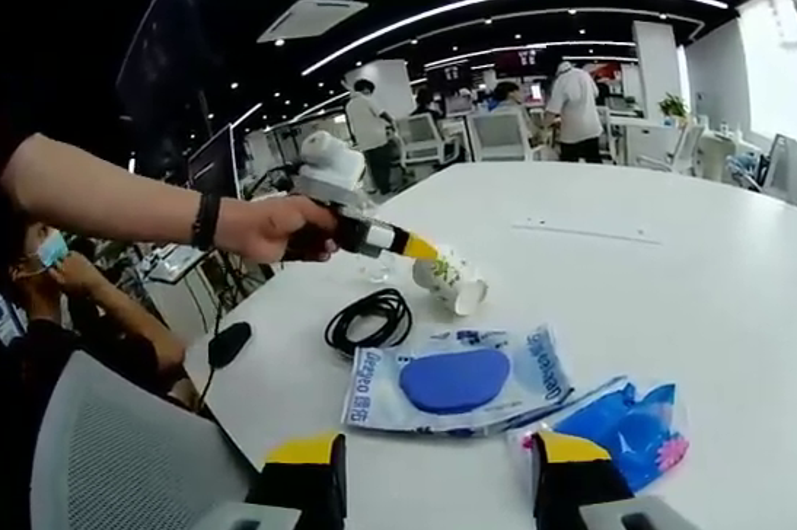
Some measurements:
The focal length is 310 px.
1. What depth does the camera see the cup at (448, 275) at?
36.1 cm
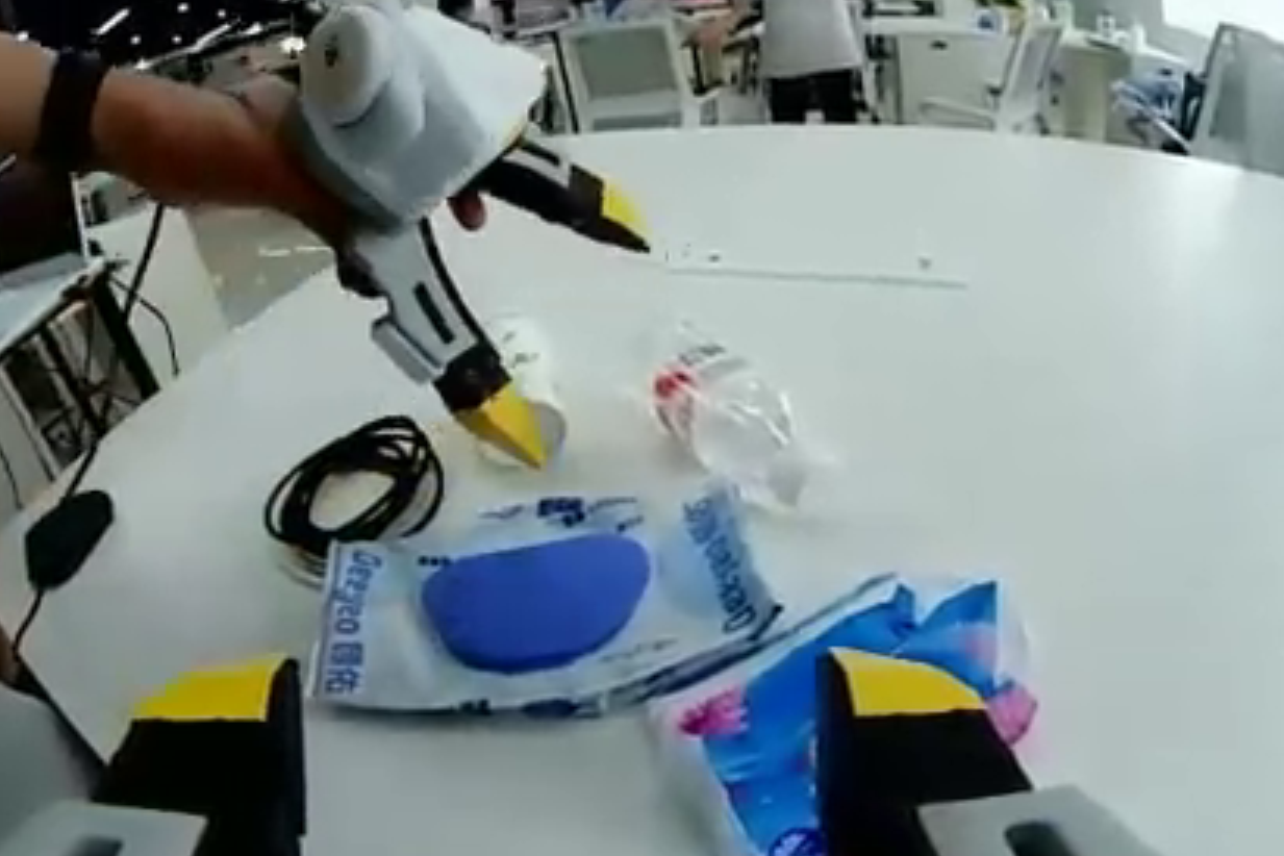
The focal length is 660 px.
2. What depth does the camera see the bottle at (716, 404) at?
33.7 cm
